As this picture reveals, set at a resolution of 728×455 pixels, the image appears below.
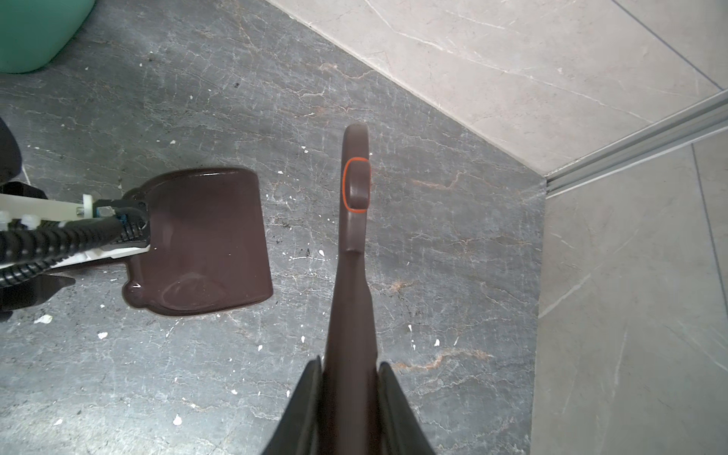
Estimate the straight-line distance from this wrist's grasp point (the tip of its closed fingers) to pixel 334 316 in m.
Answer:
0.02

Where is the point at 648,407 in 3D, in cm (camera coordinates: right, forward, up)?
(38.5, 32.5, -21.3)

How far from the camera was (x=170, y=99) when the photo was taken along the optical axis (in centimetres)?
34.4

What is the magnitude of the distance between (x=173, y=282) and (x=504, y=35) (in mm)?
553

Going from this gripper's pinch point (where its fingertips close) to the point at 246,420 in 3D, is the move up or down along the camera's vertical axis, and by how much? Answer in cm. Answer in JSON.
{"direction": "down", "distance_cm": 14.6}

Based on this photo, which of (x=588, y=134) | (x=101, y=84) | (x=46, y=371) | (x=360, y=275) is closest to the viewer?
(x=360, y=275)

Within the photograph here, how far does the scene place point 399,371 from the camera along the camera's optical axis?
341mm

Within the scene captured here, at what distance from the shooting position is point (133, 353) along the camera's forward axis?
0.866 feet

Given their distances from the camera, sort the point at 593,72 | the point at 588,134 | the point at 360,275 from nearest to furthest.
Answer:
1. the point at 360,275
2. the point at 593,72
3. the point at 588,134

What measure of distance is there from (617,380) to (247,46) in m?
0.72

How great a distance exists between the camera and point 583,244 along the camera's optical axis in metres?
0.47

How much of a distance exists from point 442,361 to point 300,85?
45.1 cm

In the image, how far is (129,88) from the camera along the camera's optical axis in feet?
1.09

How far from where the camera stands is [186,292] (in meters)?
0.29

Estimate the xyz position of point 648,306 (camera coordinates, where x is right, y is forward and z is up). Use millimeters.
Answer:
(428, 362, -104)

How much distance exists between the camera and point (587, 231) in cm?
47.6

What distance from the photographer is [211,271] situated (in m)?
0.30

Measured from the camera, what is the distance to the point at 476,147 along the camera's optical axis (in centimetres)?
49.9

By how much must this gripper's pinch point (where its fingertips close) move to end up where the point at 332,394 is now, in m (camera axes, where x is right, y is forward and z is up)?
(-0.003, -0.021, 0.006)

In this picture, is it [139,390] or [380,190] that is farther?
[380,190]

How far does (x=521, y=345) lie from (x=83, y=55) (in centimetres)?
73.3

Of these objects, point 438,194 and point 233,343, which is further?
point 438,194

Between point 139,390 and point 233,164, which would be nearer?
point 139,390

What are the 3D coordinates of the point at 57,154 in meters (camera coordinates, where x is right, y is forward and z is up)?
(-0.331, 0.289, 0.080)

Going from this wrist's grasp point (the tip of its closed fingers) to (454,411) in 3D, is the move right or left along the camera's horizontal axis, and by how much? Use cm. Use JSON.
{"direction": "right", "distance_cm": 14.8}

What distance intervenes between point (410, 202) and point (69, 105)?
46.1cm

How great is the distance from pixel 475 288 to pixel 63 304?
1.701ft
